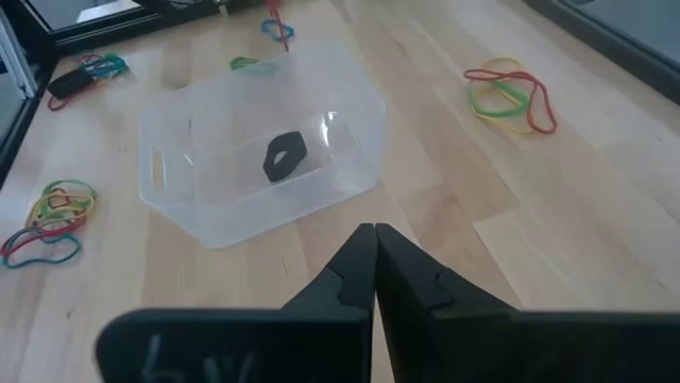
Query: Give me the range from the camera to the spot at (x=225, y=265).
Result: 29.4 centimeters.
Query: Give me the range from the camera to the spot at (x=633, y=47).
Result: 36.7 centimeters.
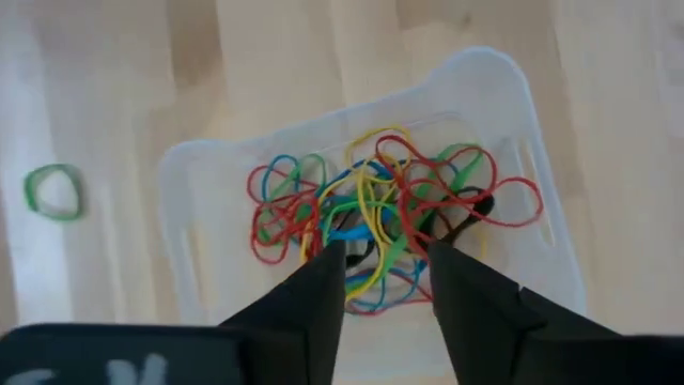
Query: Give me the range from the camera to the spot at (x=463, y=246).
Result: 22.8 centimeters.
Query: Give me the range from the camera to the spot at (x=663, y=93).
Result: 20.2 centimeters.
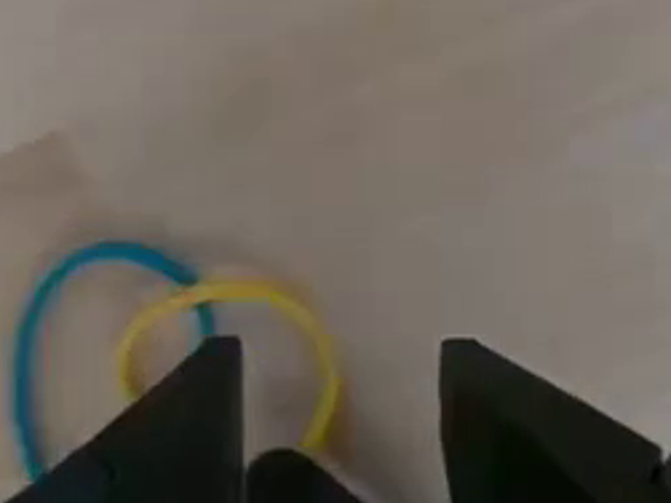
Query: Give me the range from the camera to the spot at (x=584, y=268).
Result: 12.9 centimeters.
Query: Give me the range from the camera to the spot at (x=653, y=485).
Result: 7.1 centimeters.
